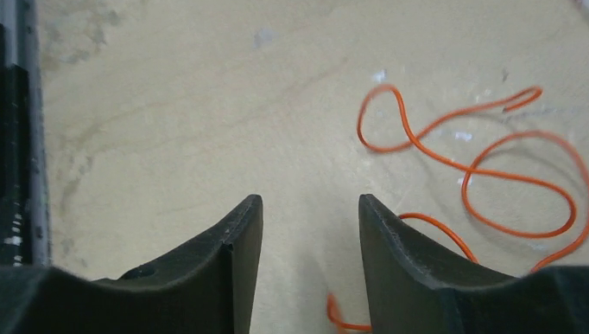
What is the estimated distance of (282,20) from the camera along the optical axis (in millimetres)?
239

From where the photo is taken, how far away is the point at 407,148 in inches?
7.01

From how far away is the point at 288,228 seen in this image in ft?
0.61

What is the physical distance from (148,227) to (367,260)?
0.468 feet

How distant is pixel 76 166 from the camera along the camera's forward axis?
0.26 m

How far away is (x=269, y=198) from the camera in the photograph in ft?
0.65

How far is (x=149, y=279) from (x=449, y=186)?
0.14 m

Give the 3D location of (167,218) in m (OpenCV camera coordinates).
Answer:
(-0.072, 0.029, 0.217)

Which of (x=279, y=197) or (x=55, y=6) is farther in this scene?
(x=55, y=6)

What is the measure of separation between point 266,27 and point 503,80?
0.478ft

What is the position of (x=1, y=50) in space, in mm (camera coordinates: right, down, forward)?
(-261, -104, 343)

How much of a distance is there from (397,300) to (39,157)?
11.57 inches

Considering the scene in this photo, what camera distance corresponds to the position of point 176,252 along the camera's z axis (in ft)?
0.30

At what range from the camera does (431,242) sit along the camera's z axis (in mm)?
93

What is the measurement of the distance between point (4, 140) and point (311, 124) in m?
0.25

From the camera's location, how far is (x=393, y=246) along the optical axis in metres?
0.09

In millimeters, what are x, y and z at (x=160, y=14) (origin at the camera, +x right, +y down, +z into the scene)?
(-103, -117, 290)

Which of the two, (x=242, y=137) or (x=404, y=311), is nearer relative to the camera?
(x=404, y=311)

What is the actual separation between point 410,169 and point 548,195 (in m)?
0.06

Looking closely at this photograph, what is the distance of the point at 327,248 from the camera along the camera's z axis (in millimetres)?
175

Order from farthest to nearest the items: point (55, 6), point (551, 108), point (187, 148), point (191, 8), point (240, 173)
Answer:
point (55, 6) → point (191, 8) → point (187, 148) → point (240, 173) → point (551, 108)

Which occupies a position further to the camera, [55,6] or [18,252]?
[55,6]

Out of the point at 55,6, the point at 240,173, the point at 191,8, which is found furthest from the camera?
the point at 55,6
